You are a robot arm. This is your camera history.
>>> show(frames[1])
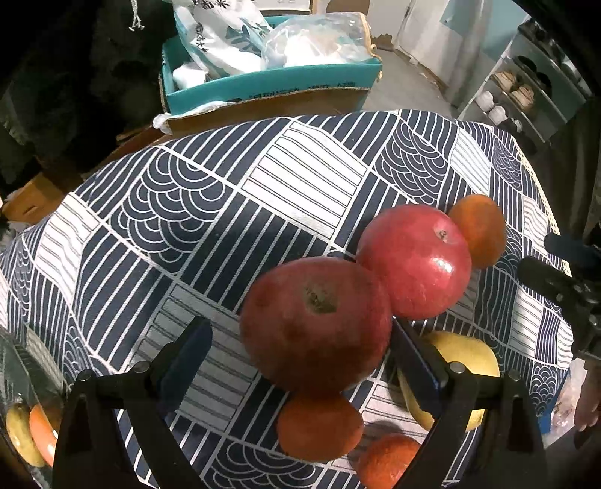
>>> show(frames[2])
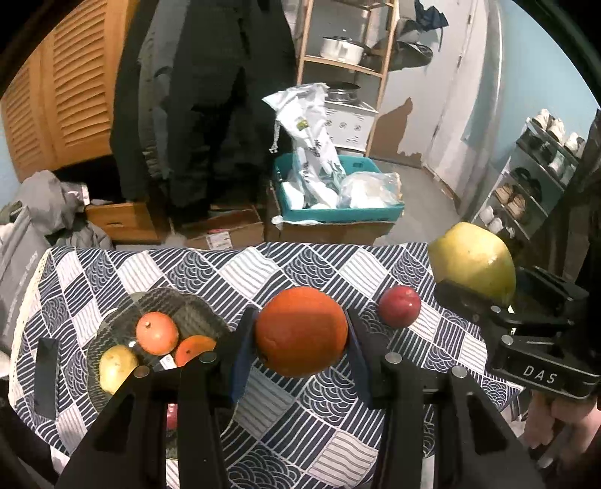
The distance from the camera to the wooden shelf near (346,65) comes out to 553 mm.
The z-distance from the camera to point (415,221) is 1214 mm.
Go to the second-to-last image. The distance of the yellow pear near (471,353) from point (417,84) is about 1464 mm.
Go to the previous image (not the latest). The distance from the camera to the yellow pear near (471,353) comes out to 95 mm.
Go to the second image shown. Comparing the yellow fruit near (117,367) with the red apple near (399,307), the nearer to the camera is the yellow fruit.
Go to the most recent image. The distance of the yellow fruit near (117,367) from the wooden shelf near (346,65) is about 921 mm.
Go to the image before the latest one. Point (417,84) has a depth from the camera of 937 mm.
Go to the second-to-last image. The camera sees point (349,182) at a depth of 168 mm.
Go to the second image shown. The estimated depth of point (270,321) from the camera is 96 mm.
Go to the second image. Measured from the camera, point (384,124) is 1432 mm away.
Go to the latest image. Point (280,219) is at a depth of 560 mm.
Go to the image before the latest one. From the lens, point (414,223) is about 110 mm away.
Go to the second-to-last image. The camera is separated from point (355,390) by 130 mm.
